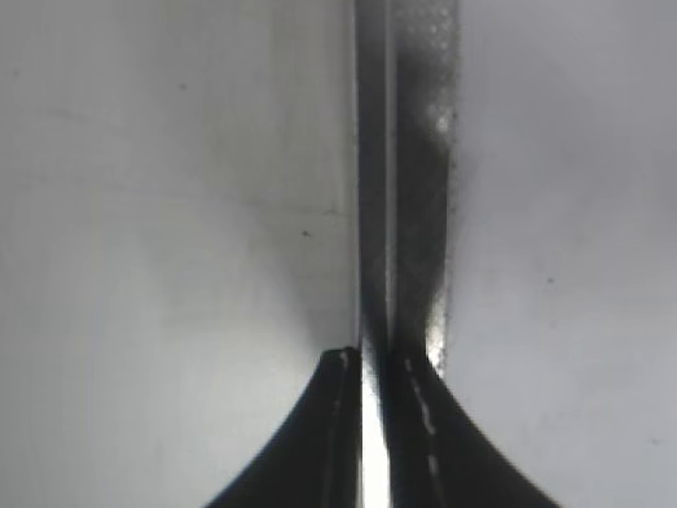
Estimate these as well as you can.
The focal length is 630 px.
<question>Depth to the spot at pixel (16,423), please.
[1] 237 mm
[2] 54 mm
[3] 113 mm</question>
<answer>3</answer>
<question>How far off is the spot at pixel (436,439) from whoever took this picture?
[1] 22 mm
[2] 85 mm
[3] 44 mm</question>
<answer>2</answer>
<question>is the spot at pixel (8,334) behind the spot at pixel (335,452) depth-wise
[1] No
[2] Yes</question>
<answer>2</answer>
<question>Camera-wise, the spot at pixel (320,503) or the spot at pixel (35,390), which is closer?
[1] the spot at pixel (320,503)
[2] the spot at pixel (35,390)</question>
<answer>1</answer>
<question>So how far away from us is the spot at pixel (399,406) in this picture?
[1] 45 mm
[2] 66 mm
[3] 31 mm
[4] 98 mm</question>
<answer>4</answer>
<question>Not the pixel distance, the real one: how far is the spot at pixel (399,406) from the spot at pixel (35,390)?
[1] 63 mm
[2] 132 mm
[3] 579 mm
[4] 276 mm</question>
<answer>1</answer>
<question>Estimate, in the real 3D scene, the distance from the spot at pixel (8,334) to the spot at pixel (436,439).
[1] 25 mm
[2] 15 mm
[3] 43 mm
[4] 73 mm</question>
<answer>4</answer>
